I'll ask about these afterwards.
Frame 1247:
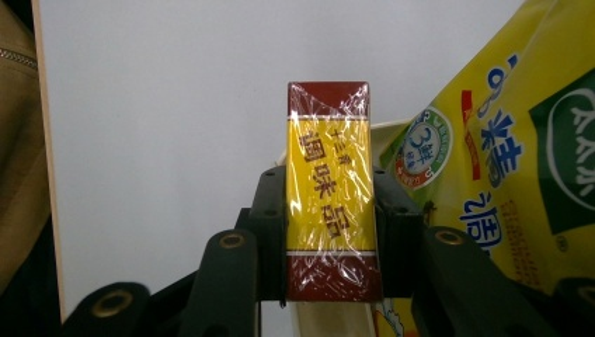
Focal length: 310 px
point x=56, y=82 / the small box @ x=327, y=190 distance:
250 millimeters
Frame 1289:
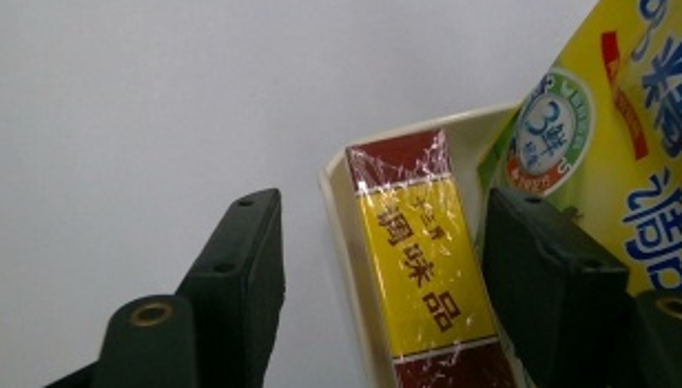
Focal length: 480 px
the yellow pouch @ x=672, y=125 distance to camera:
95 millimeters
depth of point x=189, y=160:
232 millimeters
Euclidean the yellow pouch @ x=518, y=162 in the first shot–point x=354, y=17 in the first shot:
219 millimeters
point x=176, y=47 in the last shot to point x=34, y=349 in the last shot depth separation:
41 millimeters
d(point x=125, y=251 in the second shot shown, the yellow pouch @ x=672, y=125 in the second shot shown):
210 millimeters
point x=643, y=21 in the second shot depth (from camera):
117 millimeters
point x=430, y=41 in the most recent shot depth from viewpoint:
258 millimeters
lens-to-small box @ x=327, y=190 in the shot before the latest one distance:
86 millimeters
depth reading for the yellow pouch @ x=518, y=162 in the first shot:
81 millimeters
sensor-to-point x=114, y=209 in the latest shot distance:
224 millimeters
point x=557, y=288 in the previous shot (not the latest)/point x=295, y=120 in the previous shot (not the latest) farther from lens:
Point x=295, y=120 in the previous shot (not the latest)
